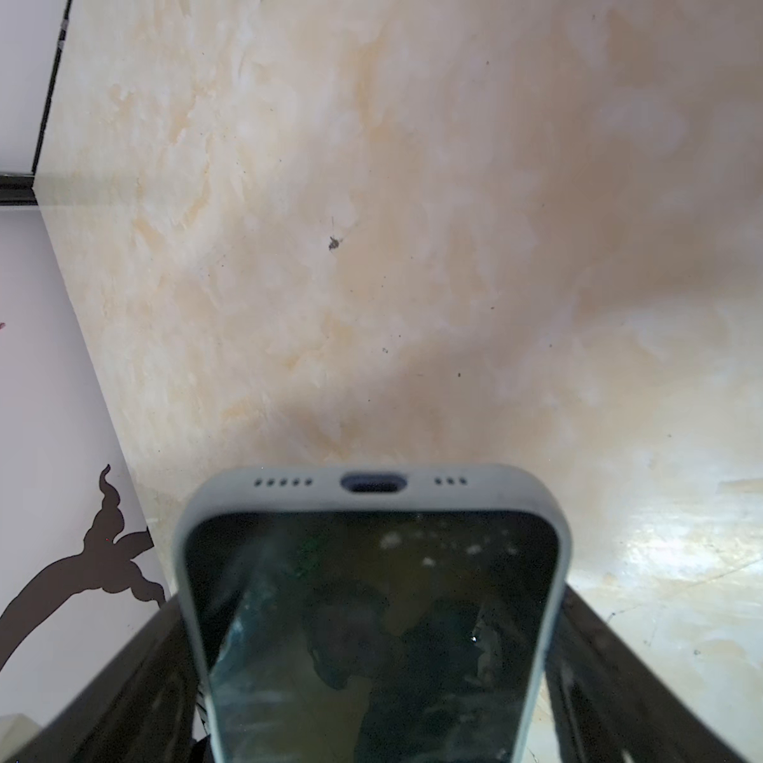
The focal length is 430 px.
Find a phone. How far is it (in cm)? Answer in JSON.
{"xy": [411, 544], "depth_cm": 7.4}
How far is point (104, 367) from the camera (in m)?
0.564
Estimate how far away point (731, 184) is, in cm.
11.7
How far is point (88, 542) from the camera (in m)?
0.622
